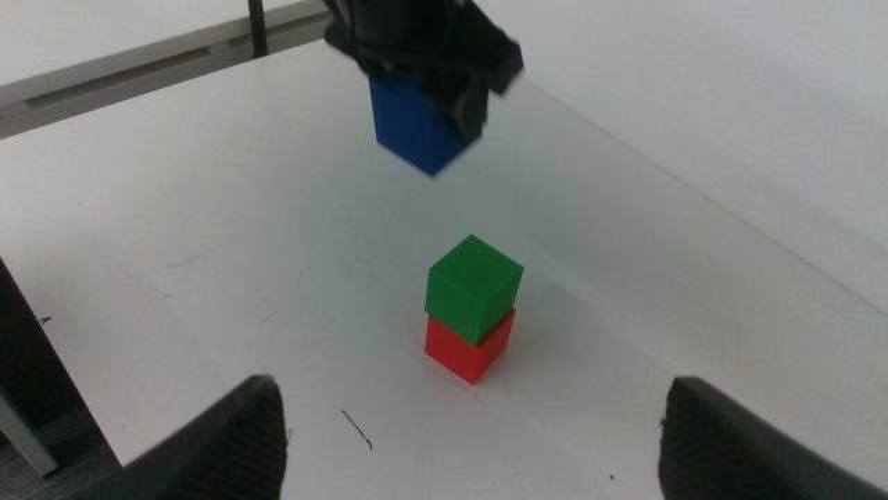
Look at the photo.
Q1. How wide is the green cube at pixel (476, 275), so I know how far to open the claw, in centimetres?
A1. 6.6 centimetres or so.

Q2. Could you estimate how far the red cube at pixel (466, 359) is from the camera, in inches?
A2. It's roughly 18.9 inches from the lens.

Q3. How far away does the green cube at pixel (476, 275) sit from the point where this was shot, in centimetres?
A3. Estimated at 44.6 centimetres.

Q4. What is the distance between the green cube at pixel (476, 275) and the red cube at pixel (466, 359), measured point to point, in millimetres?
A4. approx 74 millimetres

